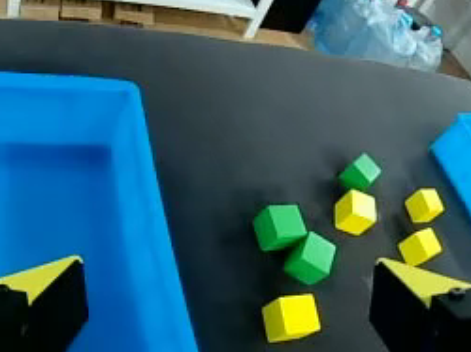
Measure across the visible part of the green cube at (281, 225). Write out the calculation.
True size ≈ 4.1 cm
Edge pixels: (255, 233), (302, 219)
Size in the image = √((302 - 255)² + (233 - 219)²) = 49 px
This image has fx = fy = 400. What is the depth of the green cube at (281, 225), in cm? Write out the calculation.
Distance from the camera = focal length · true size / size in the image = 400 · 4.1 / 49 = 33.5 cm
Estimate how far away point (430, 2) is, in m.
2.679
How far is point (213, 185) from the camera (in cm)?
34.6
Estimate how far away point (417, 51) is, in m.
1.774
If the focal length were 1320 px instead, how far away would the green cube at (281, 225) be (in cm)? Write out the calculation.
Distance from the camera = focal length · true size / size in the image = 1320 · 4.1 / 49 = 110.4 cm
